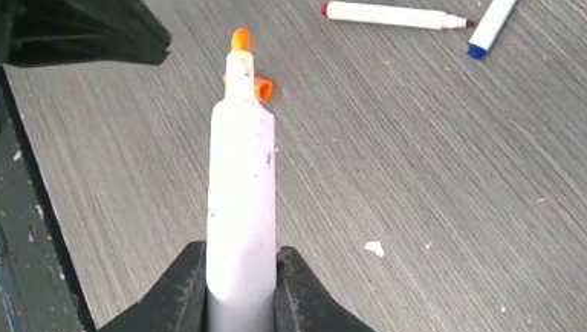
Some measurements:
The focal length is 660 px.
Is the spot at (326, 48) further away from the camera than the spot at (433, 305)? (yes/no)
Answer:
yes
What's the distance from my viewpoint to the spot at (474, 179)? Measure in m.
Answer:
0.316
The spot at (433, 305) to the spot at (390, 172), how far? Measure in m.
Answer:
0.069
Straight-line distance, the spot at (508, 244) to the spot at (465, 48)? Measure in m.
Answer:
0.098
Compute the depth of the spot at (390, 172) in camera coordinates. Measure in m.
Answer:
0.339
